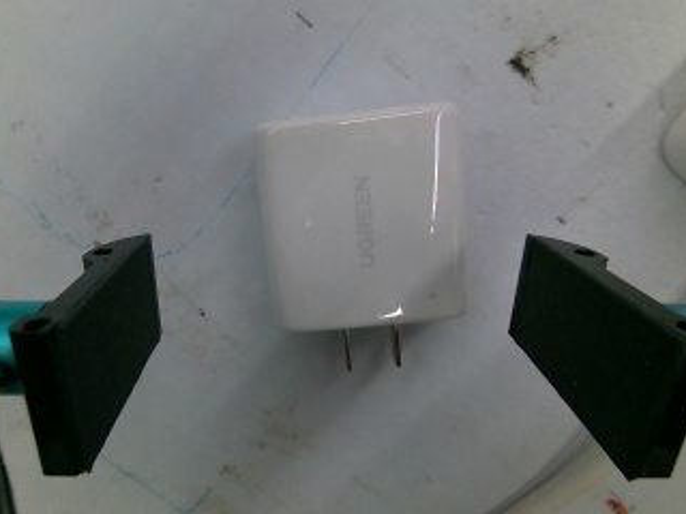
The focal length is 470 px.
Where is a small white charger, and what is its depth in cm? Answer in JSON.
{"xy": [359, 172], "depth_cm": 10.3}
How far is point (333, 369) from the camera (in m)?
0.139
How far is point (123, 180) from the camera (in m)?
0.134
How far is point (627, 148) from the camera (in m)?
0.123
